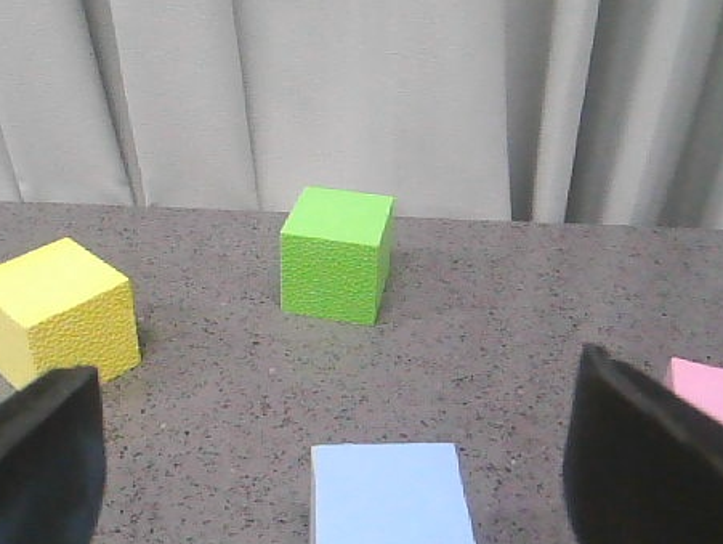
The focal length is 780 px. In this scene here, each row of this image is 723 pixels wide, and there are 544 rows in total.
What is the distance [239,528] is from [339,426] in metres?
0.08

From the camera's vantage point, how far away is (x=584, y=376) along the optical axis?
108 mm

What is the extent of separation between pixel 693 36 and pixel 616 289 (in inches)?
7.32

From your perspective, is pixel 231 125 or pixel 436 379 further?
pixel 231 125

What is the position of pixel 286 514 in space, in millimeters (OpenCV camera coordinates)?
(-35, 113, 374)

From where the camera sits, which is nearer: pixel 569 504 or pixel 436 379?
pixel 569 504

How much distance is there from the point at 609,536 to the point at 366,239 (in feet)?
1.21

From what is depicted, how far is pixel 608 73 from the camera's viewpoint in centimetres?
58.0

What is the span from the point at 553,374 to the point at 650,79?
0.24 m

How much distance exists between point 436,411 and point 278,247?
0.19 m

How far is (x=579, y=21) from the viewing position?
1.726 feet

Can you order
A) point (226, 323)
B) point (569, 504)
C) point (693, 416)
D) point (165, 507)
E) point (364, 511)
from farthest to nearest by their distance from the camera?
point (226, 323) > point (165, 507) > point (364, 511) > point (569, 504) > point (693, 416)

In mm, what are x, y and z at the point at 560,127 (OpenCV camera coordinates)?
(144, -105, 573)

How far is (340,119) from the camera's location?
57.4cm

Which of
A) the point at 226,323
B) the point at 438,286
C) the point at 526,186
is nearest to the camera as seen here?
the point at 226,323

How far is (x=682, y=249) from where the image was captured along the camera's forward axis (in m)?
0.58

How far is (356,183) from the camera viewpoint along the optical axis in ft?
1.98

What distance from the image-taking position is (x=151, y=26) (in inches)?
20.21

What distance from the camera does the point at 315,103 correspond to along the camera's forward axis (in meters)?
0.57

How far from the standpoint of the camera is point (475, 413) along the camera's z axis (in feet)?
1.43

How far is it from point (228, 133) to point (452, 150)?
0.17m

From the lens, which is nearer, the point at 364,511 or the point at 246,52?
the point at 364,511

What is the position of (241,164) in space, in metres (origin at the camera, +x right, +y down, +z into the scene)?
(-0.090, -0.081, 0.585)
